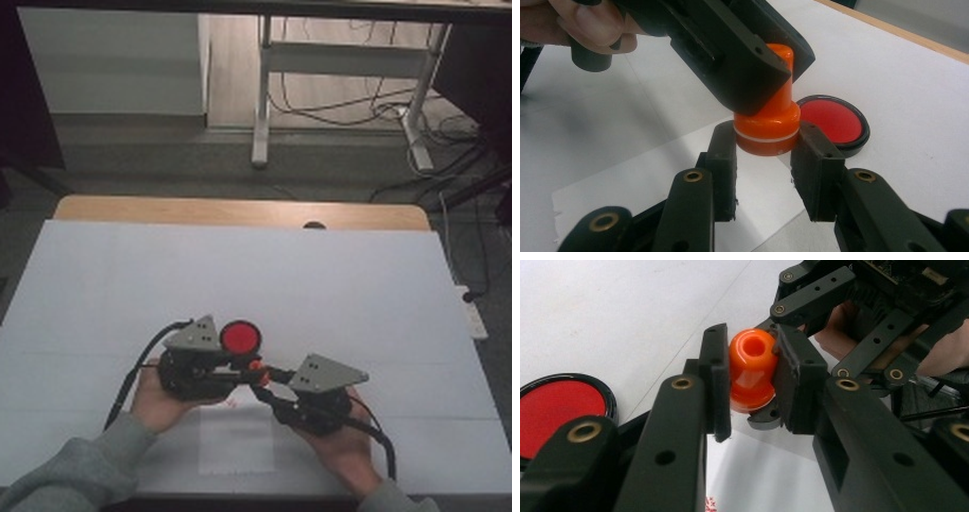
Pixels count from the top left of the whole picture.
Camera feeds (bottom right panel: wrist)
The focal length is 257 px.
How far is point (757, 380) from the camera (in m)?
0.101
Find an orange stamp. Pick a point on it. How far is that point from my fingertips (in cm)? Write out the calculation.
Where the fingertips would meet: pixel (744, 359), depth ≈ 10.8 cm
Orange stamp: pixel (752, 367), depth ≈ 9.7 cm
Forward = object depth - fingertip depth = 9.7 - 10.8 = -1.1 cm
Right of the fingertips ≈ 0.3 cm
Down from the fingertips ≈ 0.3 cm
Distance = √(forward² + right² + down²) = √((-1.1)² + 0.3² + 0.3²) = 1.2 cm
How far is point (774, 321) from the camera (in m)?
0.136
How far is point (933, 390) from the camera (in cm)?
124.1
